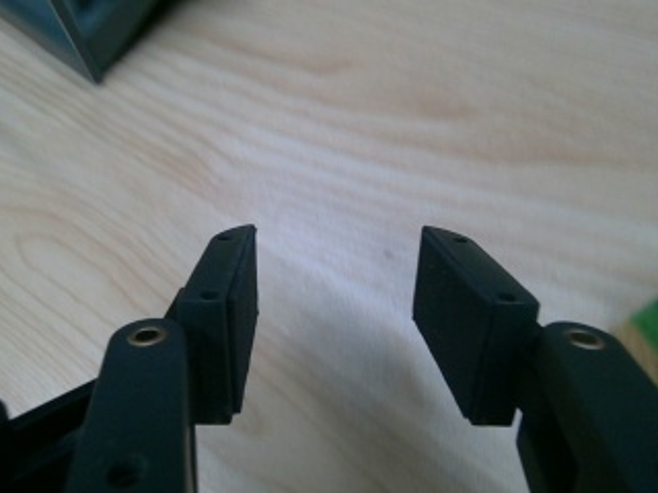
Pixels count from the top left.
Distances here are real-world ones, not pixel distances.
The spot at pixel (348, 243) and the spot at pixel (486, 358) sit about 6.8 cm from each other.
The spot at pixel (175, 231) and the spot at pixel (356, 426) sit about 8.1 cm from each other.
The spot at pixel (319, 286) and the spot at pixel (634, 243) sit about 9.3 cm from each other.
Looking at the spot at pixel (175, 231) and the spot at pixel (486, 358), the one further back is the spot at pixel (175, 231).
